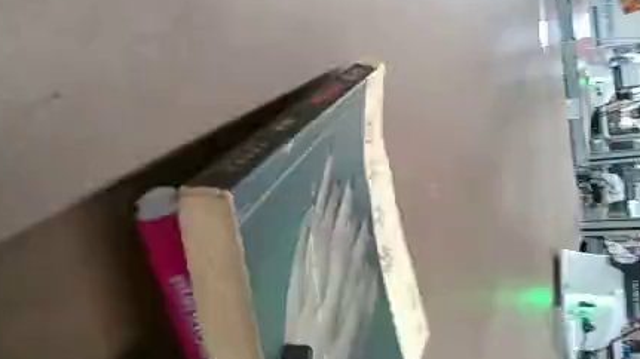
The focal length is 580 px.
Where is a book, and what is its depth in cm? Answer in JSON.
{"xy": [158, 220], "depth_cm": 16.6}
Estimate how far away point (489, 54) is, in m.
0.67
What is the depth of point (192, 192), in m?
0.13
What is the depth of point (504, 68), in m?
0.76
